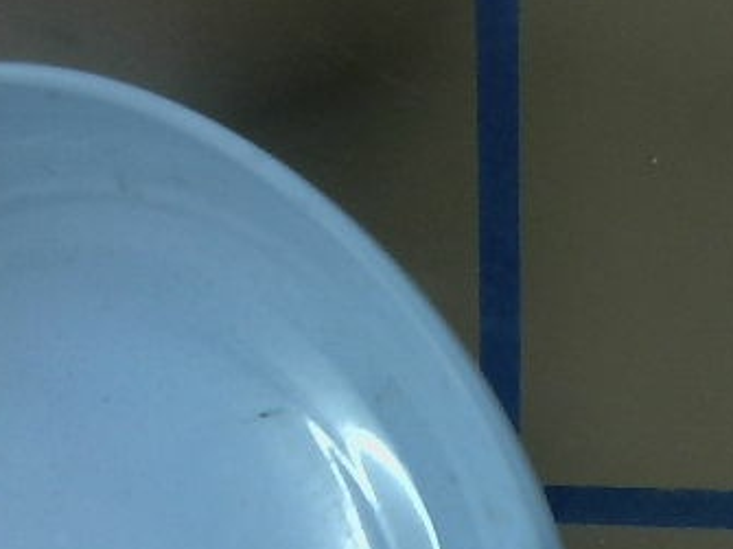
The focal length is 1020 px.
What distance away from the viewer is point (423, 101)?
247 mm

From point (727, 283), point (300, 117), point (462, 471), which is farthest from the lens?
point (300, 117)

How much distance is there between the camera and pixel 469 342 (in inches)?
9.79

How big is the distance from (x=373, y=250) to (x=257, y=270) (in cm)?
1.9

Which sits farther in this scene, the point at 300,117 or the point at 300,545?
the point at 300,117

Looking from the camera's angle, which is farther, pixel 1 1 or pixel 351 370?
pixel 1 1

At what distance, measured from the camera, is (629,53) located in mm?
235

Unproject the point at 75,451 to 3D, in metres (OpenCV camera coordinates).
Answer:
(-0.050, 0.031, 0.183)

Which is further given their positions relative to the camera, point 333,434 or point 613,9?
point 613,9

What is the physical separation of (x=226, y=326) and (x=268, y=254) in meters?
0.016

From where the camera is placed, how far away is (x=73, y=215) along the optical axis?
174mm

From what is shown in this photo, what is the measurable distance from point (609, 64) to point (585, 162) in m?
0.023

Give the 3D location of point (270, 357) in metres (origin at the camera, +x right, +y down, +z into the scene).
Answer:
(-0.016, 0.014, 0.173)

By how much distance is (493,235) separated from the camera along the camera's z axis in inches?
9.67

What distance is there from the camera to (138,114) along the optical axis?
15.9 cm

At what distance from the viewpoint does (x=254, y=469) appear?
0.175 metres

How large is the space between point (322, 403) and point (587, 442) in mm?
97

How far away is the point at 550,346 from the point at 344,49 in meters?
0.087

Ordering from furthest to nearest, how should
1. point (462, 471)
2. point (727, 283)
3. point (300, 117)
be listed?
point (300, 117) > point (727, 283) > point (462, 471)

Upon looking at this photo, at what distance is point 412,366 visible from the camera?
163 millimetres

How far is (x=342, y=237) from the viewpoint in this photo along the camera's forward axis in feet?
0.537

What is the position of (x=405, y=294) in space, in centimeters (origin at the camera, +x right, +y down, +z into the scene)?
(0.6, 0.3, 16.3)
